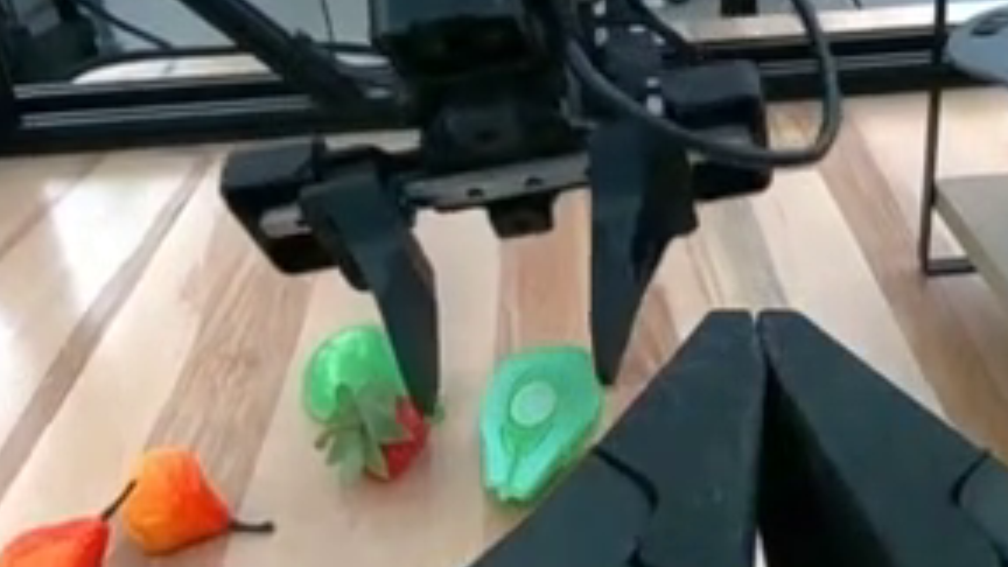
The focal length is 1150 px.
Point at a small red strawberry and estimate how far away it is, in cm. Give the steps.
Position in the image: (372, 439)
Opposite edges: (329, 418), (421, 453)
Apparent size = √((421 − 329)² + (453 − 418)²) = 98 px
True size ≈ 3.6 cm
Distance = focal length × true size / apparent size = 1150 × 3.6 / 98 = 42.2 cm
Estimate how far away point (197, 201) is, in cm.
63.7
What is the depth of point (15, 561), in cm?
35.4
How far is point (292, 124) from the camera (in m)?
0.719
